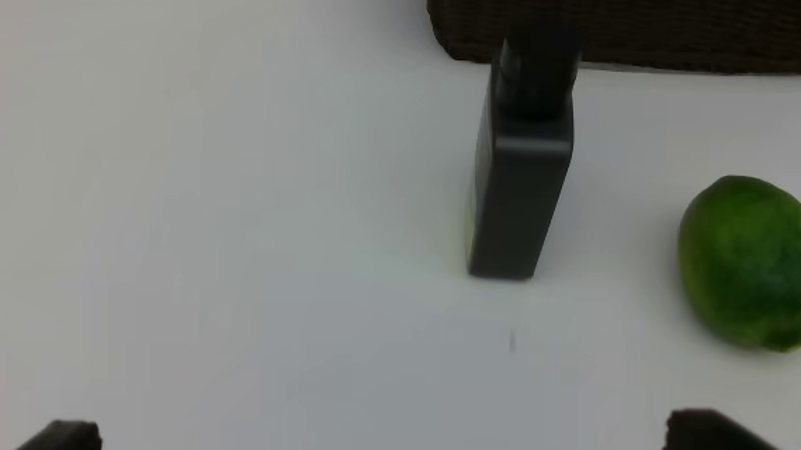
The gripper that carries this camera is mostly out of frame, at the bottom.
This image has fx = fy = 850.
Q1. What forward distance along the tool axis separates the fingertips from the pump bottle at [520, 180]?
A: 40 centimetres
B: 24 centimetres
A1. B

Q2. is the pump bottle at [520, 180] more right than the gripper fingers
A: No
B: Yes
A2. B

